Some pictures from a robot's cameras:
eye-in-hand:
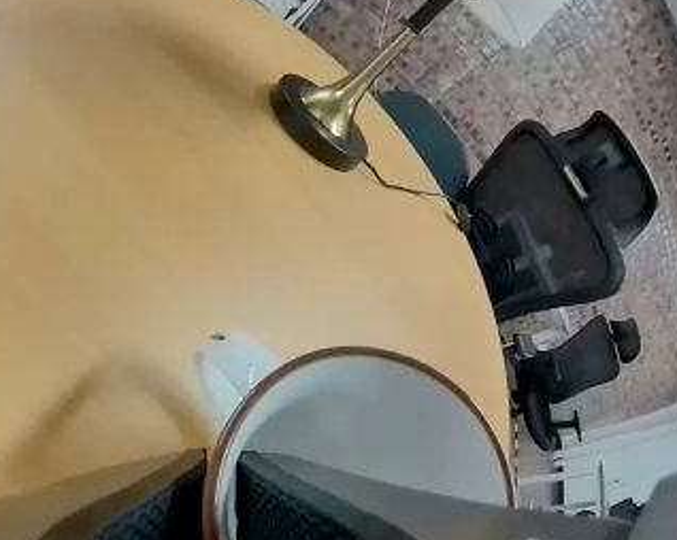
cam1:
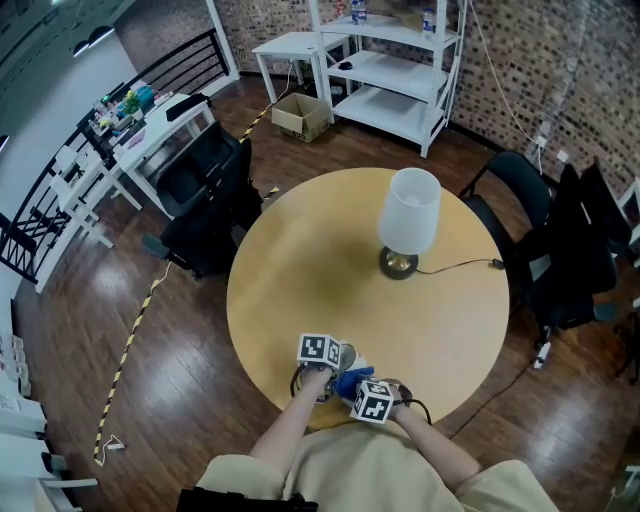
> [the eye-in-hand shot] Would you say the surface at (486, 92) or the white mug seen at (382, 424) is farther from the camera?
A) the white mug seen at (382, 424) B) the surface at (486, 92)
B)
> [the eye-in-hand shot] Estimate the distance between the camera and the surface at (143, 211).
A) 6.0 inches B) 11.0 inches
A)
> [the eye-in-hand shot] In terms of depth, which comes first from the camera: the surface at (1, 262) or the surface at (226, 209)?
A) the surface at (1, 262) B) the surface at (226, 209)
A)
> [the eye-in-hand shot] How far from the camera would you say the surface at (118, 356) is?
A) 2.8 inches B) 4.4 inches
B)
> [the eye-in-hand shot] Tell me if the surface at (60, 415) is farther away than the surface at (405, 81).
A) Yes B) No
B)
